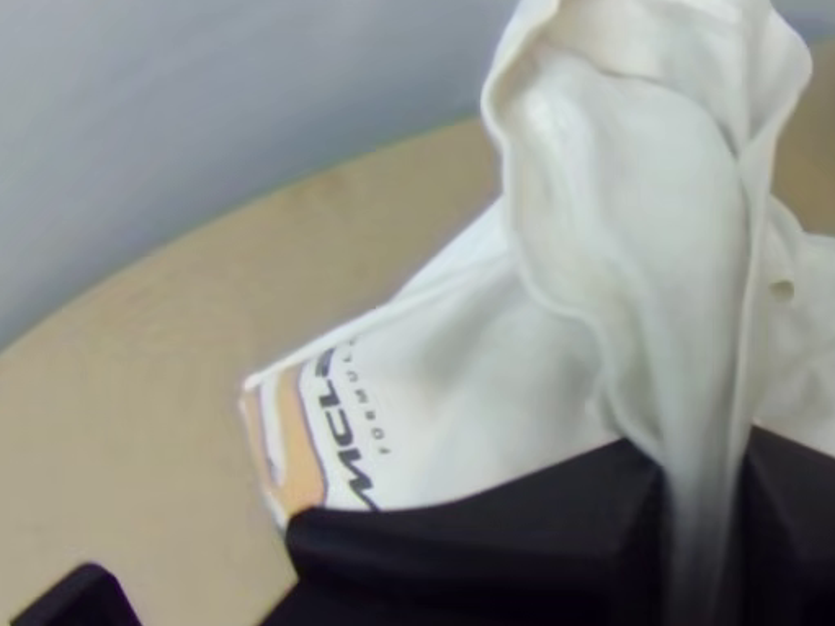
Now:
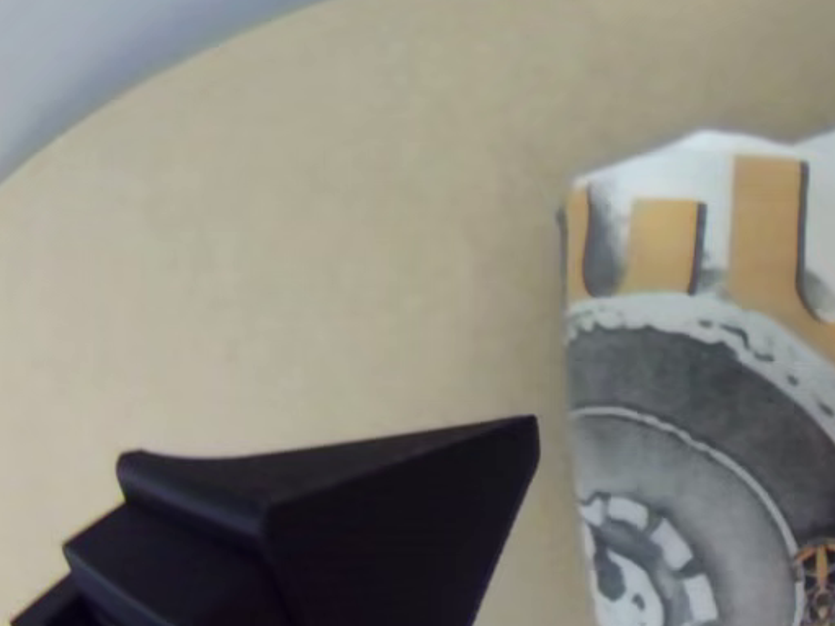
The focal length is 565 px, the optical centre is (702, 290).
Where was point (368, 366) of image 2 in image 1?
[246, 504]
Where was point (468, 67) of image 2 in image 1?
[280, 283]
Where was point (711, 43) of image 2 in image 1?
[443, 230]
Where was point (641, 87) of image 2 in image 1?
[393, 279]
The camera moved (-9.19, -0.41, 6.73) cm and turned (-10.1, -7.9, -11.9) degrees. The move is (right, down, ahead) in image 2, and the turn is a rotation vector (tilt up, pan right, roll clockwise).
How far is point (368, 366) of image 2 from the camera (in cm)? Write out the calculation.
In image 1: (246, 504)
Lens distortion: too large to triangulate
Depth ≈ 16.3 cm
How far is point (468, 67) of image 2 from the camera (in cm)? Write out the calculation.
In image 1: (280, 283)
Lens distortion: too large to triangulate
Depth ≈ 19.9 cm
